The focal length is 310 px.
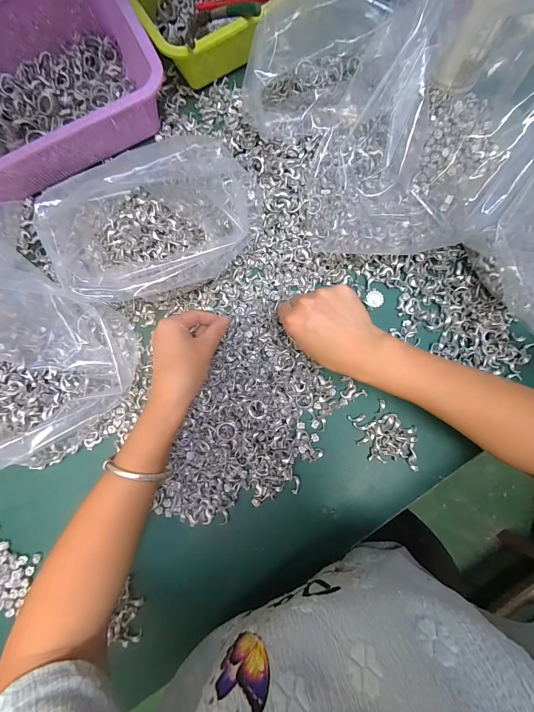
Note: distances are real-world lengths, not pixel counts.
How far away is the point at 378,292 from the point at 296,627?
33.6cm

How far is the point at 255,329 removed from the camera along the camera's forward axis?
375 millimetres

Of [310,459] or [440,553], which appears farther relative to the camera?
[440,553]

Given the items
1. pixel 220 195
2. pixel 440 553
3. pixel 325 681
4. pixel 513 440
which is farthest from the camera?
pixel 440 553

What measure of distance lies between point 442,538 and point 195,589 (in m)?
1.003

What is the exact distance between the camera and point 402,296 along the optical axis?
0.379 metres

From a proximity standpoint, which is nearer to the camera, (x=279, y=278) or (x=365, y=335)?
(x=365, y=335)

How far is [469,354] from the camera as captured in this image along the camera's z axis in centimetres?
36.1

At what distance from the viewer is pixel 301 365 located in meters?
0.365

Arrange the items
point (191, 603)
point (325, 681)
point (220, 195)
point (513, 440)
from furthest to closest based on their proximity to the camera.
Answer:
point (220, 195)
point (191, 603)
point (513, 440)
point (325, 681)

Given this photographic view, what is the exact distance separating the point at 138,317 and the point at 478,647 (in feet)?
1.366

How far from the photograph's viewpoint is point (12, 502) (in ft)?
1.216

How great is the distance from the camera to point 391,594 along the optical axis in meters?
0.220

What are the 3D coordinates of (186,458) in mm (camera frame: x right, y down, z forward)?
(-91, 116, 353)

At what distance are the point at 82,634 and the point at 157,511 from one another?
0.123m

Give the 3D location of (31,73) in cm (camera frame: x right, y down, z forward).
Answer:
(-31.5, -37.8, 41.8)

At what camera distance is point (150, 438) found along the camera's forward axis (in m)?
0.277

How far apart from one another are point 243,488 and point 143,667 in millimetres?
224

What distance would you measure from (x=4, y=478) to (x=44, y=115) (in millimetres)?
466

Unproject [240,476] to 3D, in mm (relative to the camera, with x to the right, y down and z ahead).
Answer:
(-30, 136, 355)

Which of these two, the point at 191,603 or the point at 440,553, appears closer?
the point at 191,603

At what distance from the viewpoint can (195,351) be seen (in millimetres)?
299

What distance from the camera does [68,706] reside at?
0.201 m
